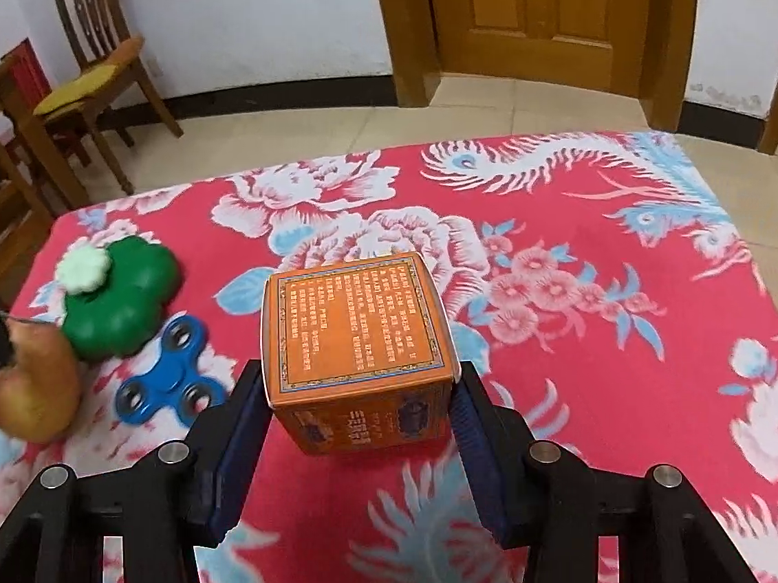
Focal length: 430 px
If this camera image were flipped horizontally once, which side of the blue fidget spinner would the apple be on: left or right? Right
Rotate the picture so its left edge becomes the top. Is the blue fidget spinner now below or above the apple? Below
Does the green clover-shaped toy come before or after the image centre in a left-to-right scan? Before
